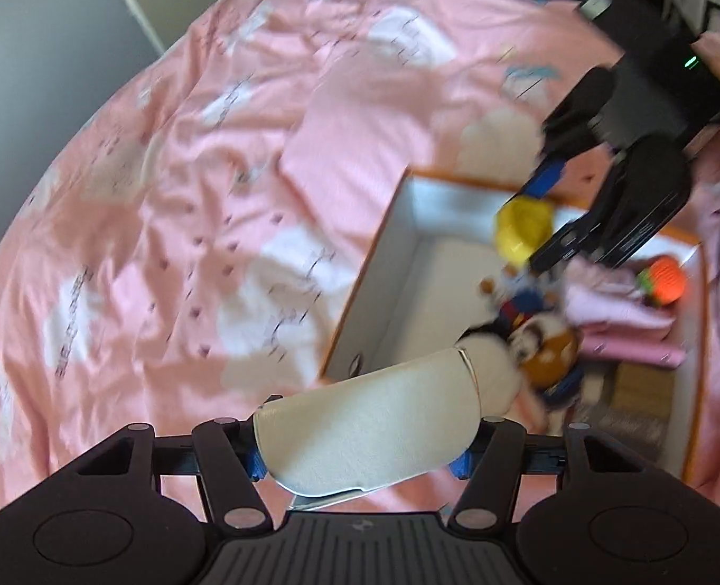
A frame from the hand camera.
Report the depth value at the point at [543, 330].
roughly 30.8 cm
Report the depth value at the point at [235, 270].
roughly 46.7 cm
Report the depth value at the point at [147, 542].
roughly 4.7 cm
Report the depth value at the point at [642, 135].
roughly 17.0 cm
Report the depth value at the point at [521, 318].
roughly 32.8 cm
